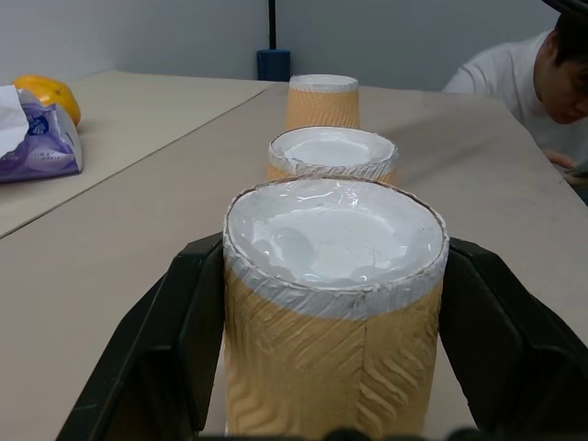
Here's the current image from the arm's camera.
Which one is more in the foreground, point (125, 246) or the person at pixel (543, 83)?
Point (125, 246).
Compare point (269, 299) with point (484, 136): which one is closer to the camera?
Point (269, 299).
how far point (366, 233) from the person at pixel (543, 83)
98.9 centimeters.
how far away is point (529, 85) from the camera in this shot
85.9 centimeters.
